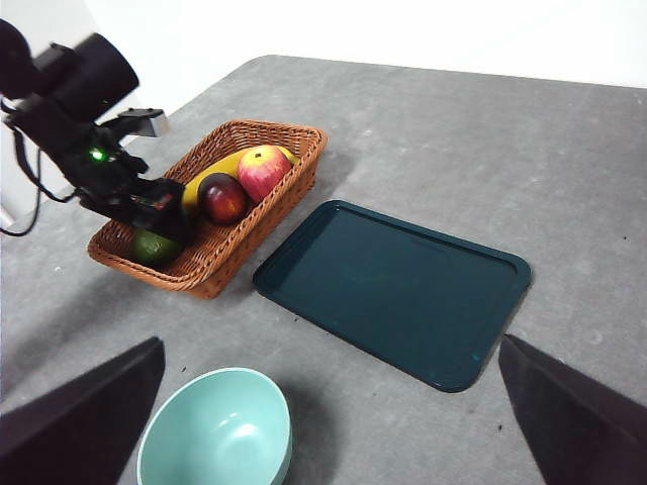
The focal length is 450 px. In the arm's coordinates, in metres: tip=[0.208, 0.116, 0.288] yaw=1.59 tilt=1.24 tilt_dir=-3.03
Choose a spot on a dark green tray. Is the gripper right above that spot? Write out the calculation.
Dark green tray: pixel (394, 288)
Going straight down, the gripper lands: below the picture
Offset right in the picture: about 0.003 m
Offset up in the picture: about 0.257 m
Picture right, in the arm's axes = (cos(yaw), sin(yaw)) = (cos(1.59), sin(1.59)) = (-0.019, 1.000)
Picture up, in the arm's axes = (-sin(yaw), cos(yaw)) = (-1.000, -0.019)
Move = offset right * picture right + offset up * picture up = 0.003 * (-0.019, 1.000) + 0.257 * (-1.000, -0.019) = (-0.257, -0.002) m
Goal = tip + move = (0.208, 0.116) + (-0.257, -0.002) = (-0.049, 0.114) m
Distance to move = sqrt((-0.257)^2 + (-0.002)^2) = 0.257 m
Lined up (within 0.02 m)? 0.257 >= 0.02, so no
